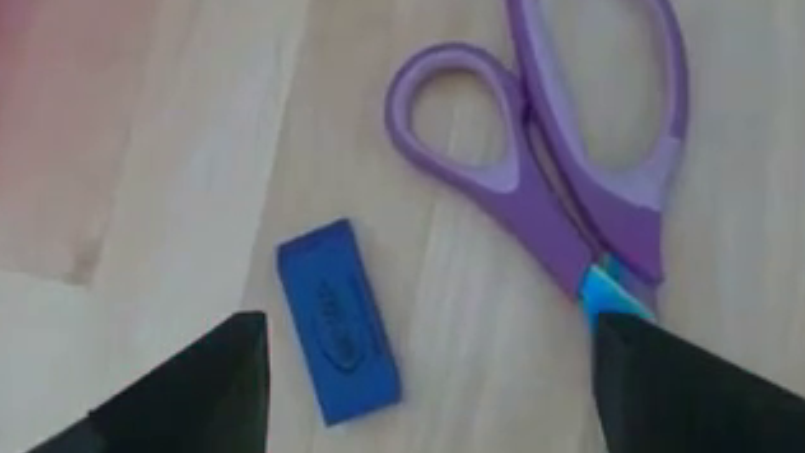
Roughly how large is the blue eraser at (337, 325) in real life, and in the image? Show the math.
True size ~ 4.9 cm
Endpoints: (307, 232), (367, 413)
Size in pixels = sqrt((367 - 307)**2 + (413 - 232)**2) = 191 px
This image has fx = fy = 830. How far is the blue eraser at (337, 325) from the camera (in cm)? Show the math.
Depth = focal length * true size / size in pixels = 830 * 4.9 / 191 = 21.3 cm
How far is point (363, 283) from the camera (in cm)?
21.0
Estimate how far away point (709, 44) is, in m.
0.20
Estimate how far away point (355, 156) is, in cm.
22.2
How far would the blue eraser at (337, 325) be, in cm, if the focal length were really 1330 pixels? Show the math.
Depth = focal length * true size / size in pixels = 1330 * 4.9 / 191 = 34.1 cm
